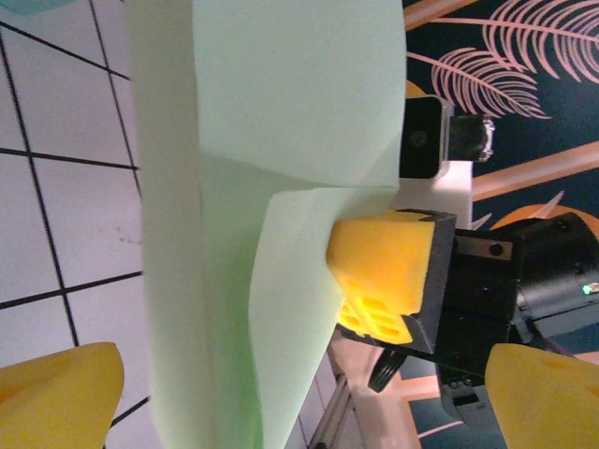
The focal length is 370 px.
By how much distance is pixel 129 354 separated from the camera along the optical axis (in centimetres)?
29.2

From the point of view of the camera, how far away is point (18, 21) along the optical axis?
0.917 feet

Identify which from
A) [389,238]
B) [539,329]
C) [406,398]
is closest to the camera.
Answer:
[389,238]

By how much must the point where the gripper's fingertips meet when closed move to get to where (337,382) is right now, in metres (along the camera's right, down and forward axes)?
(0.077, 0.276, 0.642)

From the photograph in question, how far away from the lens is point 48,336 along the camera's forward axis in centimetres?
23.7

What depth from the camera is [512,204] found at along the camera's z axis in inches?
25.95

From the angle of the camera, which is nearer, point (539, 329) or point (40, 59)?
point (539, 329)

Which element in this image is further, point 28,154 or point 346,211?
point 28,154

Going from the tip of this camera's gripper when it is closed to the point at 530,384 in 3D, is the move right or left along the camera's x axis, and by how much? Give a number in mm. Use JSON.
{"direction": "right", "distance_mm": 47}

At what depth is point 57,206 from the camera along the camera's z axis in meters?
0.269

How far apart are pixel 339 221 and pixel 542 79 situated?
0.708m

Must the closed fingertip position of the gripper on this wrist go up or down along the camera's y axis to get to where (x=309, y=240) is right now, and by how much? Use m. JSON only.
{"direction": "up", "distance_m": 0.030}

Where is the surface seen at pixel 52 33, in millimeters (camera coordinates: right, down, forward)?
(-205, -162, 307)

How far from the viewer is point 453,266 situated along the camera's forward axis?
0.179 metres

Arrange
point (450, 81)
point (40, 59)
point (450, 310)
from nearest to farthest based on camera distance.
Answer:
point (450, 310)
point (40, 59)
point (450, 81)

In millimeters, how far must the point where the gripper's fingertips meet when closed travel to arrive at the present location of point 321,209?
44

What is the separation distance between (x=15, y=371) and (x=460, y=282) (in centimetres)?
16.6

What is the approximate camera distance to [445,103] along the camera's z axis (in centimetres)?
18.4

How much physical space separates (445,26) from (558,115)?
10.21 inches

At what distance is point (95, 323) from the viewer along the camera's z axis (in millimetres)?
272

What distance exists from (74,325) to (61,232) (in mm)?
67

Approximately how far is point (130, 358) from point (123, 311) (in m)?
0.037

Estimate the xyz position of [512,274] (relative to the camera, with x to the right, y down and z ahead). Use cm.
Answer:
(9.9, 2.2, 16.9)

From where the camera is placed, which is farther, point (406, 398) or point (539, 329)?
point (406, 398)

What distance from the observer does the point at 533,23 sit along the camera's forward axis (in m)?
0.642

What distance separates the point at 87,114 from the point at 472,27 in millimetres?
676

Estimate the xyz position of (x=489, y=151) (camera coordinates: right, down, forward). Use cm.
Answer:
(9.9, -3.9, 19.0)
